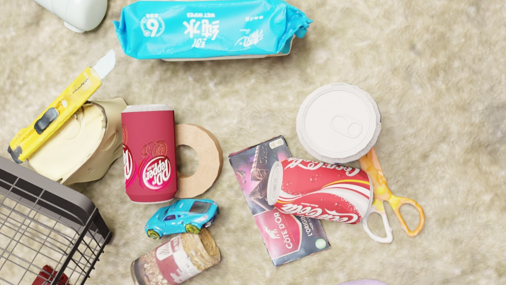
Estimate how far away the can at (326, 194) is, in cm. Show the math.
Endpoints: (267, 180), (372, 198)
Actual size ≈ 12.1 cm
Apparent size = √((372 − 267)² + (198 − 180)²) = 107 px
Focal length ≈ 460 px
Depth = focal length × actual size / apparent size = 460 × 12.1 / 107 = 52.0 cm
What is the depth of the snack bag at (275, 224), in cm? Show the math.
Endpoints: (255, 145), (302, 257)
Actual size ≈ 15.1 cm
Apparent size = √((302 − 255)² + (257 − 145)²) = 121 px
Depth = focal length × actual size / apparent size = 460 × 15.1 / 121 = 57.4 cm
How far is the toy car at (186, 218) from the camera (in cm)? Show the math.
Endpoints: (146, 222), (219, 211)
Actual size ≈ 9.2 cm
Apparent size = √((219 − 146)² + (222 − 211)²) = 74 px
Depth = focal length × actual size / apparent size = 460 × 9.2 / 74 = 57.2 cm
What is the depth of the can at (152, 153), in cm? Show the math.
Endpoints: (147, 104), (152, 203)
Actual size ≈ 11.8 cm
Apparent size = √((152 − 147)² + (203 − 104)²) = 99 px
Depth = focal length × actual size / apparent size = 460 × 11.8 / 99 = 54.8 cm
